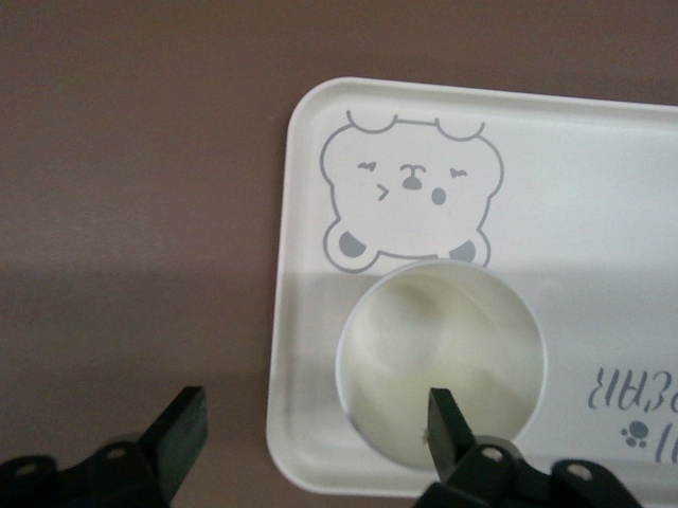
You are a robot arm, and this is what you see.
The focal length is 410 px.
- Along the tool's pointing axis, how far past the tip is the cup, in centimeters?
- 6.6 cm
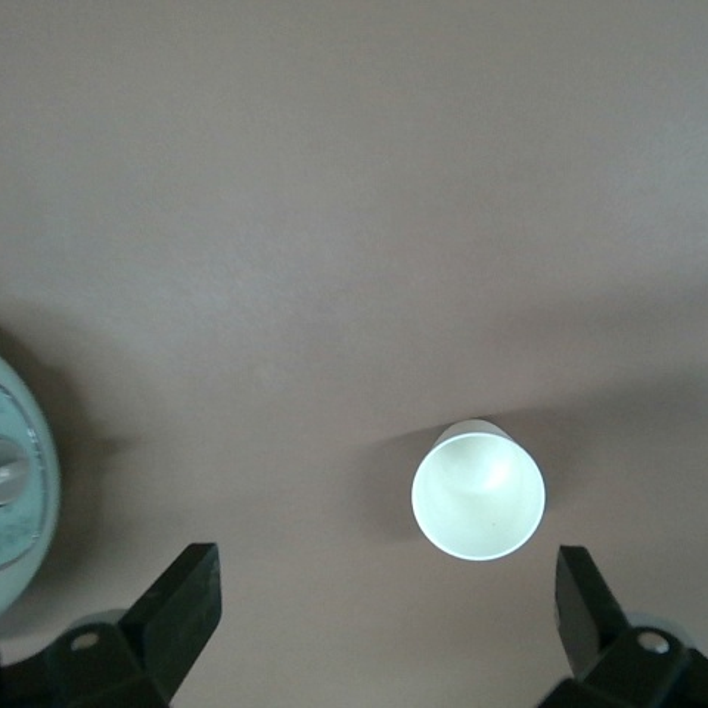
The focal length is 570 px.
- Along the tool's pointing axis, how far past the tip is the cup, in centimeters?
- 23.9 cm
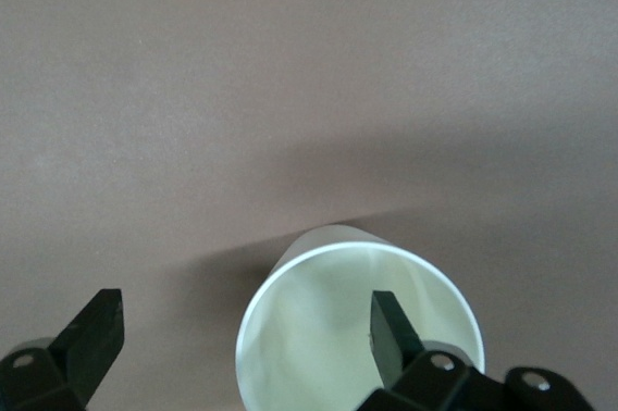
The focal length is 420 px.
- Along the tool's pointing axis, how far past the tip is the cup, in centimeters?
- 2.3 cm
